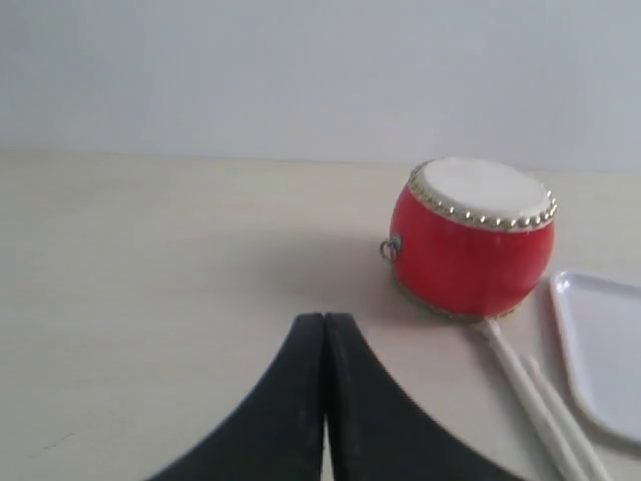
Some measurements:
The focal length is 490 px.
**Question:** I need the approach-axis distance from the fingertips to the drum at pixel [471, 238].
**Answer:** ~25.2 centimeters

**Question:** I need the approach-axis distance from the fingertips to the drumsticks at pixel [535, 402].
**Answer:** ~18.9 centimeters

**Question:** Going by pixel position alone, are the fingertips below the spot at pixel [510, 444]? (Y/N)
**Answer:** N

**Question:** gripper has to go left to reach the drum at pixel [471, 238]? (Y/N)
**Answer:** N

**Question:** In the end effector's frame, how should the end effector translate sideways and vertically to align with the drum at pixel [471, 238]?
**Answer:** right 11.6 centimeters; down 7.8 centimeters

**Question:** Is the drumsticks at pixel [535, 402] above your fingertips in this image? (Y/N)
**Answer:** N

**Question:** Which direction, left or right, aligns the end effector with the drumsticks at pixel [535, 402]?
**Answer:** right

